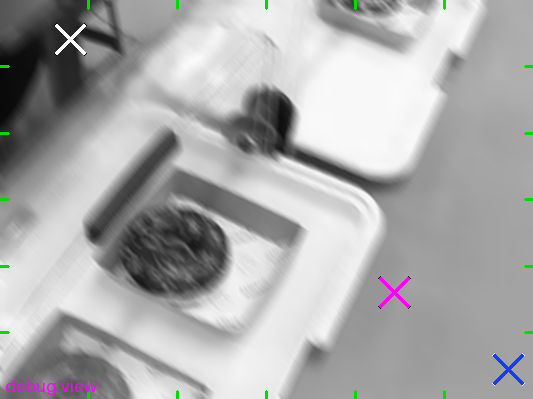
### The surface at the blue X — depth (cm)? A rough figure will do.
around 56 cm

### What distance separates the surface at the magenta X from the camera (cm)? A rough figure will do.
around 61 cm

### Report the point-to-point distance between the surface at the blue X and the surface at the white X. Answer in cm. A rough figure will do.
around 150 cm

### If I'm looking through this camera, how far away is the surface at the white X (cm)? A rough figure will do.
around 171 cm

